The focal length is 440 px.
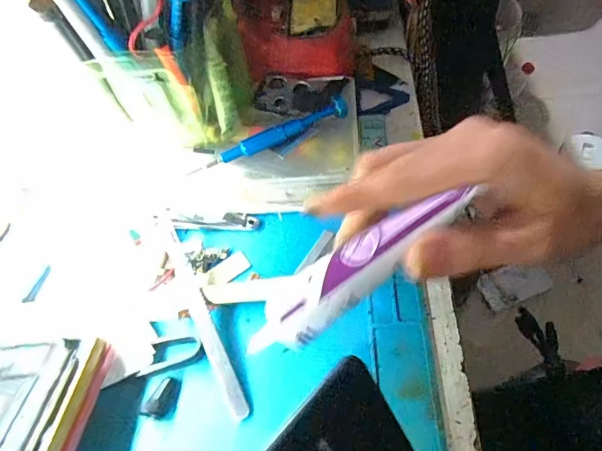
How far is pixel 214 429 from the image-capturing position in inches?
9.06

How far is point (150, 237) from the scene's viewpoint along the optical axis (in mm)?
303

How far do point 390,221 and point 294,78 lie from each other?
0.617ft

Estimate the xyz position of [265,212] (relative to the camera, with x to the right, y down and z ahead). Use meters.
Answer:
(-0.024, -0.009, 0.308)

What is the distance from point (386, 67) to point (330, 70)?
2.96 inches

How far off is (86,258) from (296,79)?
0.19 meters

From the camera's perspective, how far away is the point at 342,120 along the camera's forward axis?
0.31 metres

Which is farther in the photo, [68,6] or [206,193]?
[206,193]

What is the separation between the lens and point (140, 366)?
0.820 ft

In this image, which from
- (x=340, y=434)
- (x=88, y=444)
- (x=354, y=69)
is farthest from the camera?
(x=354, y=69)

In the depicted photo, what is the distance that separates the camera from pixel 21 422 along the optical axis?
8.83 inches

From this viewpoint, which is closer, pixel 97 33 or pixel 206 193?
pixel 97 33

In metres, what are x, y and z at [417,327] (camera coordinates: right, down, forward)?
(0.067, 0.058, 0.242)

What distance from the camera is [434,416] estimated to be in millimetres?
215

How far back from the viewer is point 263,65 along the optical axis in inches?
13.07

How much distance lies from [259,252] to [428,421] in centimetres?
14.5

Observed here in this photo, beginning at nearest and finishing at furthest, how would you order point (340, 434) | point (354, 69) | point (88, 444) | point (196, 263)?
point (340, 434) → point (88, 444) → point (196, 263) → point (354, 69)

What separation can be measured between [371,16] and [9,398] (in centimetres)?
38.2

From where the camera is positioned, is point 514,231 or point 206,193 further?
point 206,193

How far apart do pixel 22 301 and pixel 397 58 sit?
33.5 centimetres

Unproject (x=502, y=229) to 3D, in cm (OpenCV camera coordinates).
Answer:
(8.9, 0.2, 18.2)

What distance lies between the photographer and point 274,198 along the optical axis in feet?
1.01

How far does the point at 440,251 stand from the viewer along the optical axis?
179 millimetres
